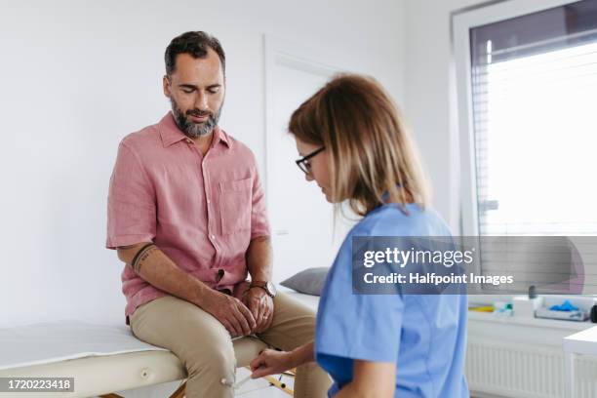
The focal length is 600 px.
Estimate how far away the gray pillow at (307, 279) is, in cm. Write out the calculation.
Edges: (280, 282), (322, 289)
Physical size ≈ 19.5 cm
Size in the image = sqrt((322 - 280)^2 + (289 - 282)^2) = 43 px
Depth = focal length * physical size / size in the image = 600 * 19.5 / 43 = 272.1 cm
